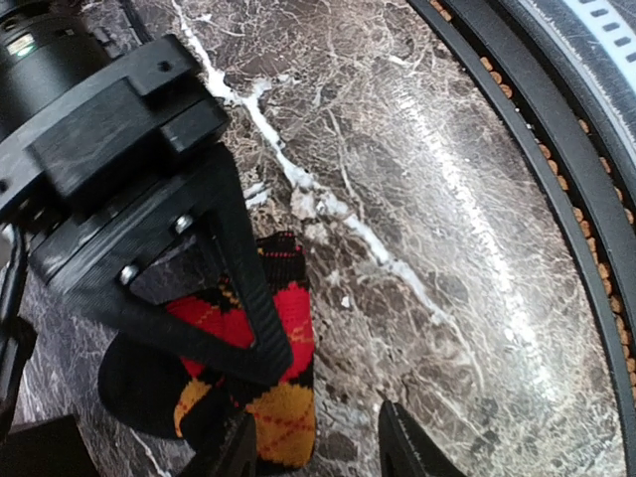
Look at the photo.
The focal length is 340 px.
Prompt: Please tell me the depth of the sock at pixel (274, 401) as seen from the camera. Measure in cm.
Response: 11.4 cm

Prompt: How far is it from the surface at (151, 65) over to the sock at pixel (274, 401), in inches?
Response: 4.4 in

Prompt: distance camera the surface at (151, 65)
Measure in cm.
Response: 6.6 cm

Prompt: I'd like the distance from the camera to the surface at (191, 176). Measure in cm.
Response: 9.2 cm

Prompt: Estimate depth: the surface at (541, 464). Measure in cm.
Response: 10.9 cm

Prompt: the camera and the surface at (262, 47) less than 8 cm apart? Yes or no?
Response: no

